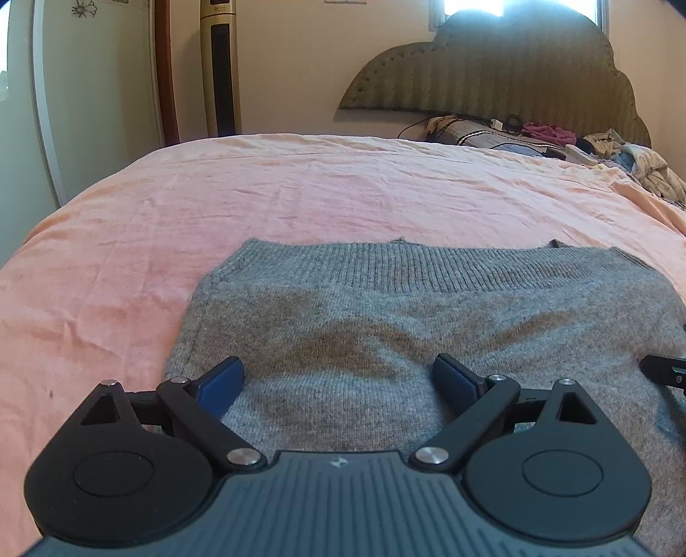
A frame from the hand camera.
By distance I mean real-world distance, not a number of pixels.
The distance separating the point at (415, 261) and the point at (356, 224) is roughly 9.3 cm.
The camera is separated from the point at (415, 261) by 19.8 cm.
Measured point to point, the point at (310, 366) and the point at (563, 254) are 23.8 cm apart.
